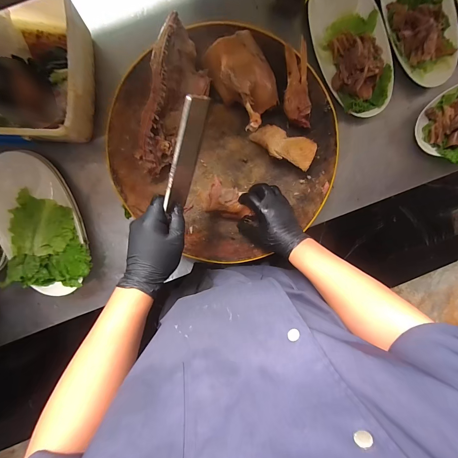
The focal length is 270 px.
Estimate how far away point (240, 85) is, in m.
0.459
